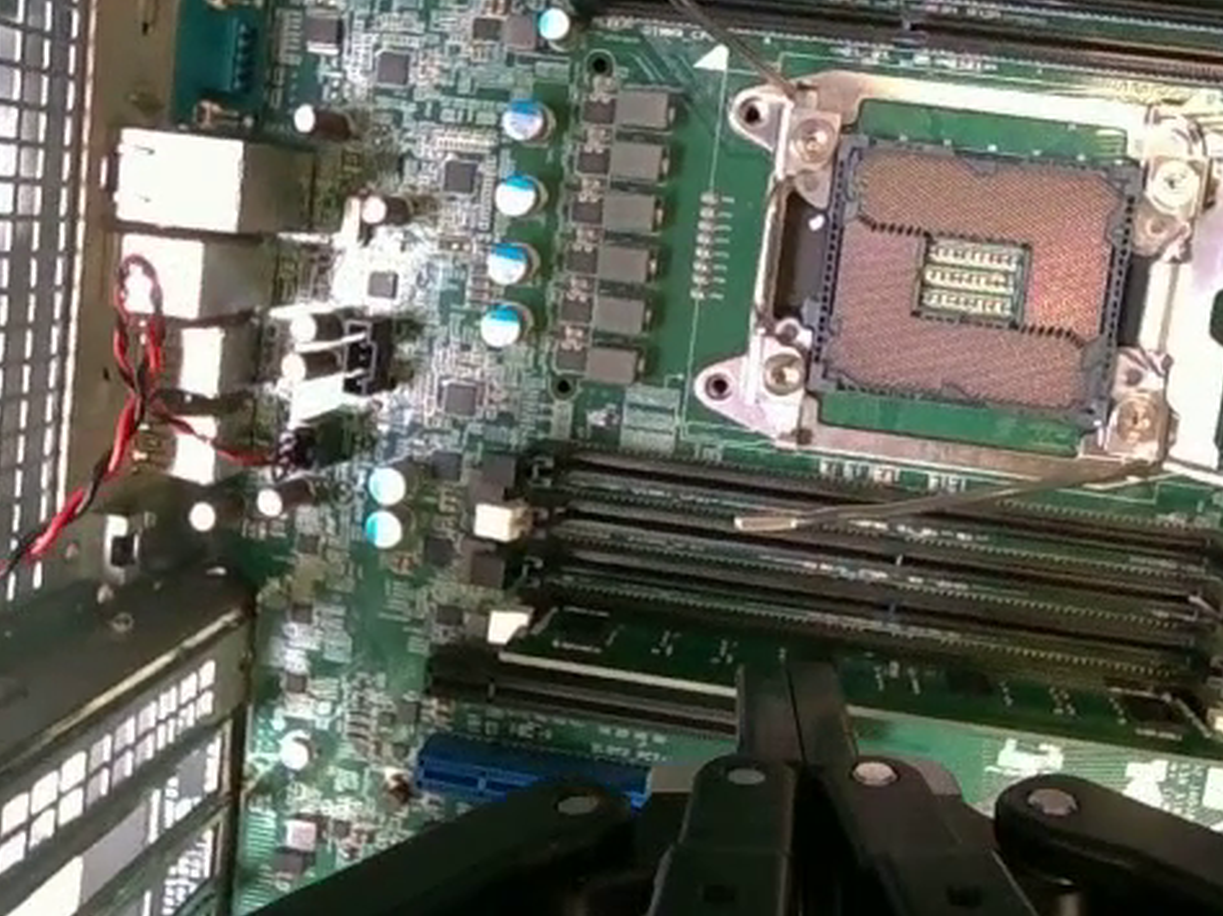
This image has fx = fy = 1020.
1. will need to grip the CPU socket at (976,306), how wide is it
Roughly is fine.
That'd be about 8 cm.
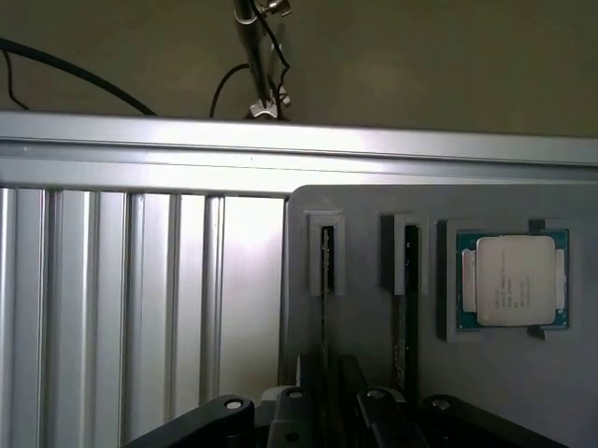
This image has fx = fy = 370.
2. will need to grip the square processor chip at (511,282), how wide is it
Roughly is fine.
That'd be about 5 cm.
